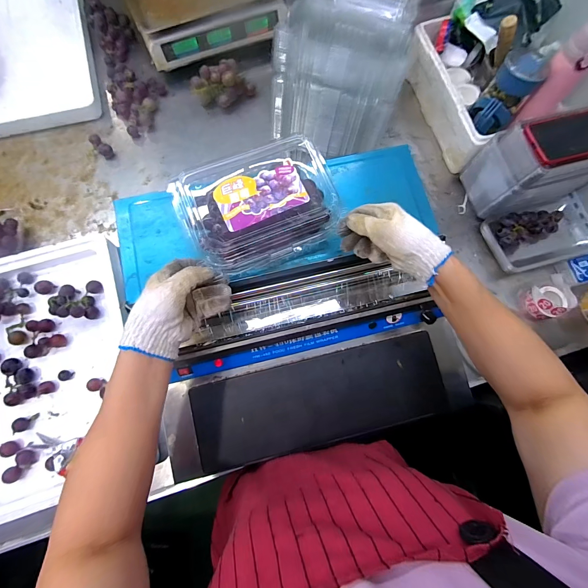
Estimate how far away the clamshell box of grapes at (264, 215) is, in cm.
40.4
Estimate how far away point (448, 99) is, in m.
0.595
